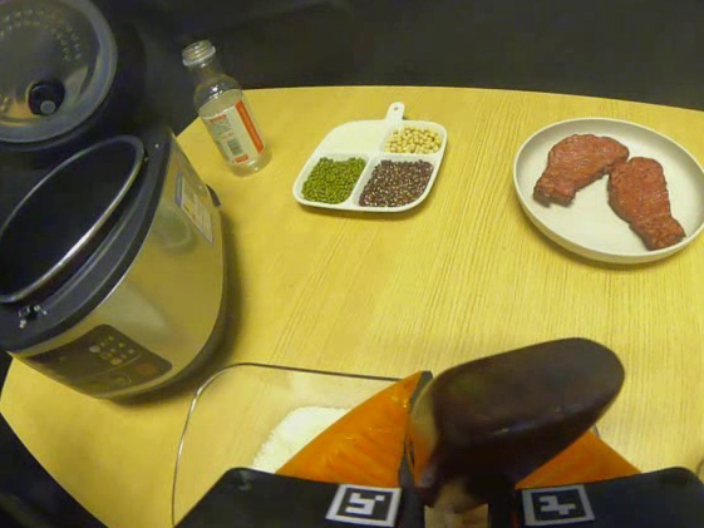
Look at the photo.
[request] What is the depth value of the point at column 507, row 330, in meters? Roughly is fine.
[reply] 0.28 meters.
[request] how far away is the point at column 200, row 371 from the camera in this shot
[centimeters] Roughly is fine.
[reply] 35 centimeters.
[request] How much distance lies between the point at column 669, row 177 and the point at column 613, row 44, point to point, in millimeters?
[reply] 264 millimeters.
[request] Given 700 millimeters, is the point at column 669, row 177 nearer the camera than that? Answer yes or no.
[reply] Yes.
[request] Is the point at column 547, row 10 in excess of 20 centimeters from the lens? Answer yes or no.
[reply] Yes.
